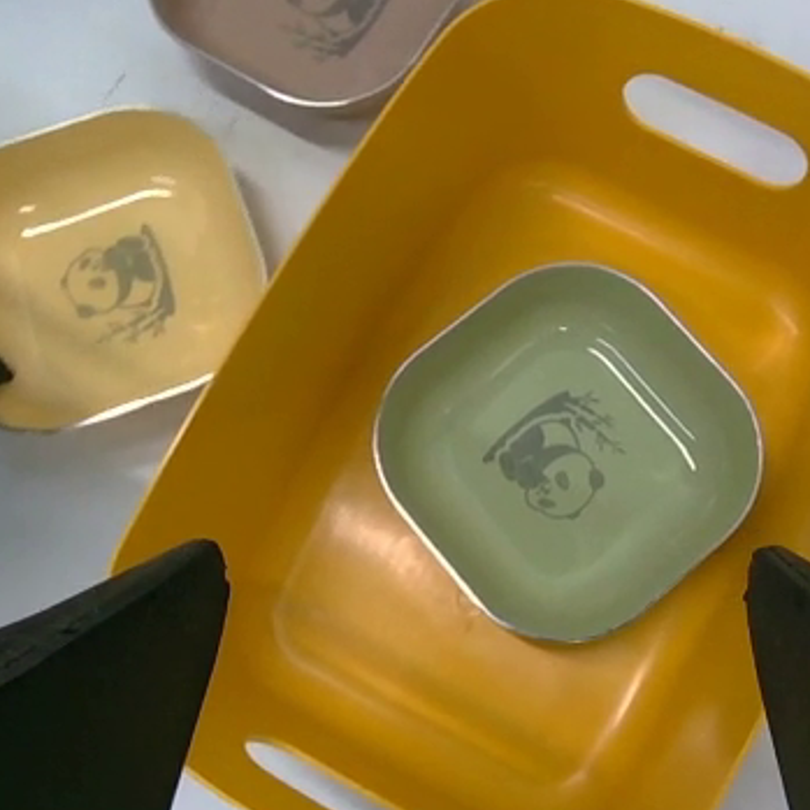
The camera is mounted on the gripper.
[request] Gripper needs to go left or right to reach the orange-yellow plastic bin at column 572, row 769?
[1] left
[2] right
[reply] 2
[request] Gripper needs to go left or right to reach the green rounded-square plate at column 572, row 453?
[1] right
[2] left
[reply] 1
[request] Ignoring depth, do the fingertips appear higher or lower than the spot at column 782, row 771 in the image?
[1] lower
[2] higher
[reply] 2
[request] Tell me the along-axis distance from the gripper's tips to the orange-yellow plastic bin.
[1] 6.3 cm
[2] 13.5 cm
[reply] 1
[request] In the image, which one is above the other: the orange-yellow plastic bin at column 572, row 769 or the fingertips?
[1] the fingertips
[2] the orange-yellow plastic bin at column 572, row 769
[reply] 1
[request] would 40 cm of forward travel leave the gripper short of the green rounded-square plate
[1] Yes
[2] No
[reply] 2
